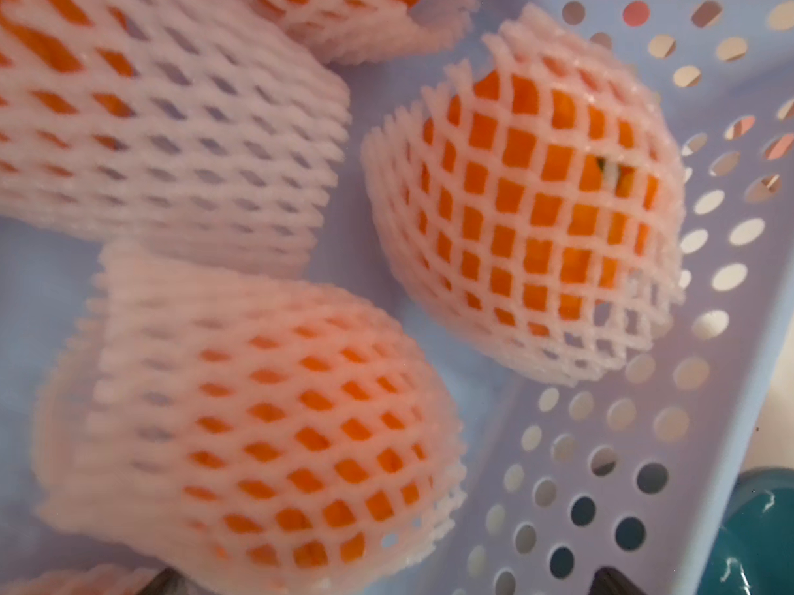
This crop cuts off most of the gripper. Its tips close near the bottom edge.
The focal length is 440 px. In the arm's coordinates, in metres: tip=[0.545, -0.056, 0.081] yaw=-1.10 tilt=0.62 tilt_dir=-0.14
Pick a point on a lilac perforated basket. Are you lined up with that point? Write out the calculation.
Lilac perforated basket: at (571, 504)
Where the gripper would land, going straight down: (385, 590)
Offset right in the image ≈ 0.064 m
Offset up in the image ≈ 0.008 m
Image right, in the arm's axes = (cos(yaw), sin(yaw)) = (cos(-1.10), sin(-1.10)) = (0.454, -0.891)
Image up, in the arm's axes = (-sin(yaw), cos(yaw)) = (0.891, 0.454)
Move = offset right * image right + offset up * image up = 0.064 * (0.454, -0.891) + 0.008 * (0.891, 0.454) = (0.036, -0.053) m
Goal = tip + move = (0.545, -0.056) + (0.036, -0.053) = (0.581, -0.109) m
Length of the move = sqrt(0.036^2 + (-0.053)^2) = 0.064 m
Lined up (within 0.02 m)? 0.064 >= 0.02, so no
